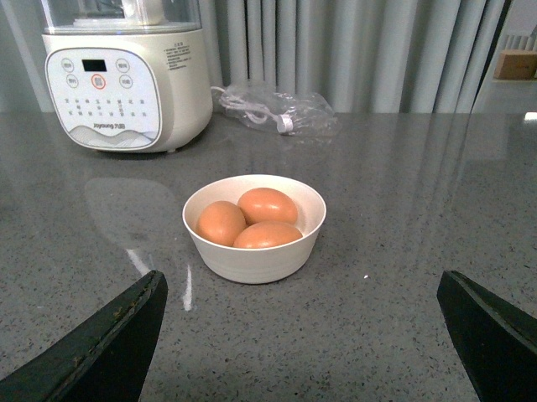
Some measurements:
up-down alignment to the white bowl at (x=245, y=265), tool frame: Down: 9.0 cm.
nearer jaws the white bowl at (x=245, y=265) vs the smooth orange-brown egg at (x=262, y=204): The white bowl.
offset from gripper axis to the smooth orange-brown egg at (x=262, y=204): Left: 1.5 cm and down: 7.9 cm.
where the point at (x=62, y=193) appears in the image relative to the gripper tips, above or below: Above.
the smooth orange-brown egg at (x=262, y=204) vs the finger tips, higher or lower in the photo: Higher.
